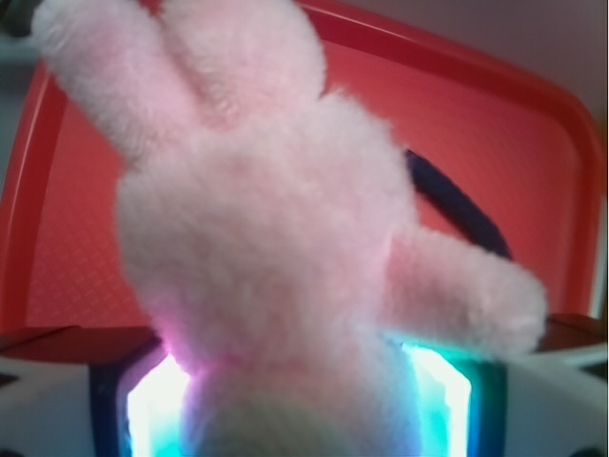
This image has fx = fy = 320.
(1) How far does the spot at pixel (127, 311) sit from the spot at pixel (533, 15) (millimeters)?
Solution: 370 millimeters
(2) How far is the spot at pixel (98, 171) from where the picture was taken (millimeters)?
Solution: 188 millimeters
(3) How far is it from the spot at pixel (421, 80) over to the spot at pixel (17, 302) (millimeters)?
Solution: 303 millimeters
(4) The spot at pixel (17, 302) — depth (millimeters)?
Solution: 176 millimeters
